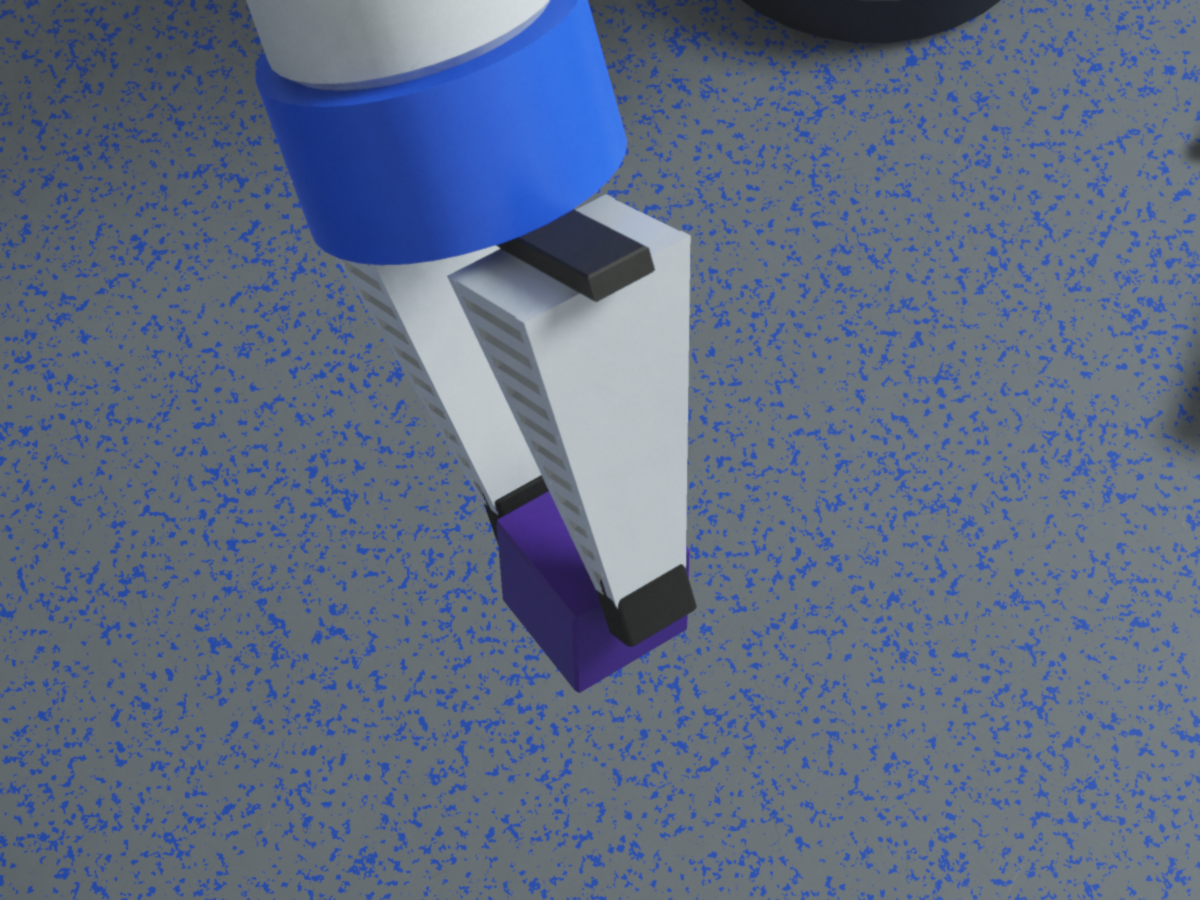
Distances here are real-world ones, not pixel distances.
Prompt: How far is pixel (517, 30) away from pixel (664, 845)?
Response: 13.5 inches

Prompt: Which is the more faraway one, pixel (747, 282) or pixel (517, 30)?
Response: Pixel (747, 282)

Prompt: How far does pixel (884, 42) lie from the point of view of this shot?
Response: 32.8 inches

Prompt: Is distance camera to pixel (1134, 155) smaller than 62 inches? Answer yes or no.
Response: Yes

